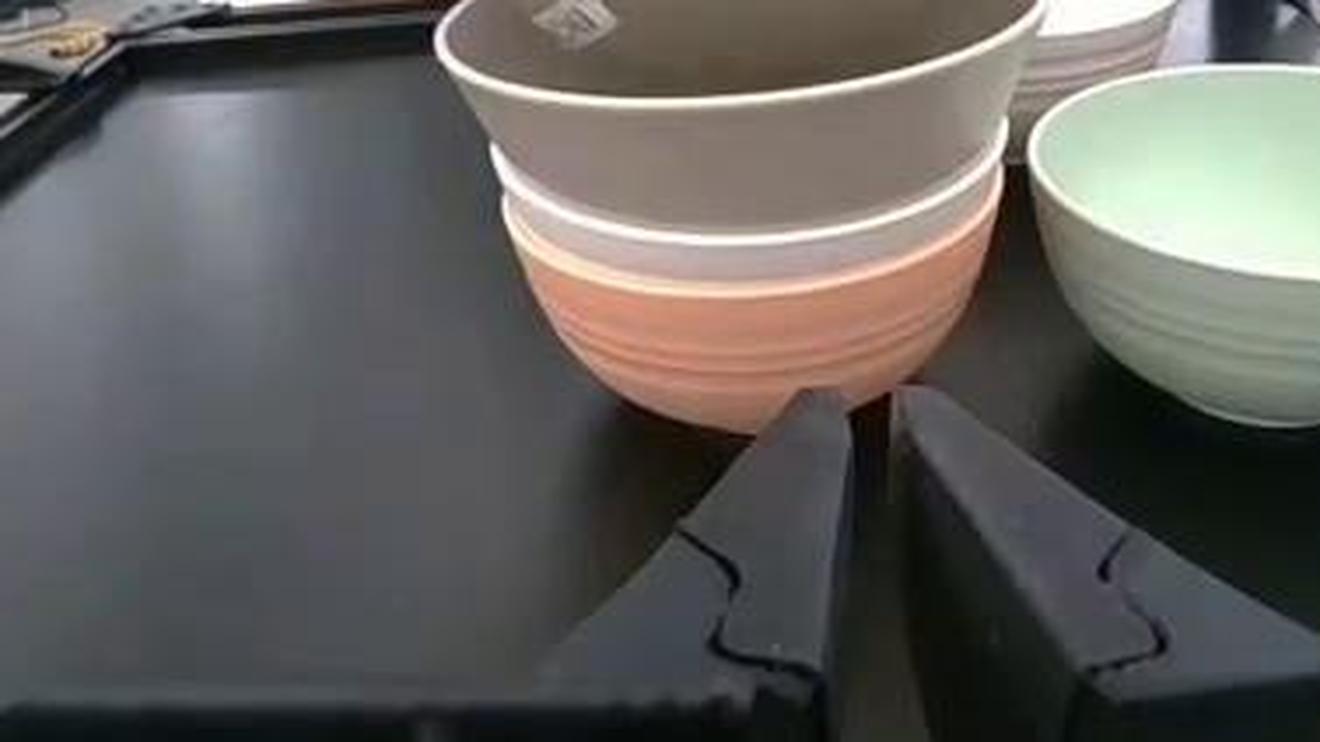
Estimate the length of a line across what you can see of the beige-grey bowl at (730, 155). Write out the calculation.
True size ≈ 12.9 cm
Edge pixels: (480, 121), (1018, 75)
Size in the image = √((1018 - 480)² + (121 - 75)²) = 540 px
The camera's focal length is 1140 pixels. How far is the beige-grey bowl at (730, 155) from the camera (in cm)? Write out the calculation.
Depth = focal length · true size / size in the image = 1140 · 12.9 / 540 = 27.2 cm
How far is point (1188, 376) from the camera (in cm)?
31.3
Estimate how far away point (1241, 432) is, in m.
0.345
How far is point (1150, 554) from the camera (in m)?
0.071
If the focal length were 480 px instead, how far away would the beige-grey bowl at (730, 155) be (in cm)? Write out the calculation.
Depth = focal length · true size / size in the image = 480 · 12.9 / 540 = 11.5 cm
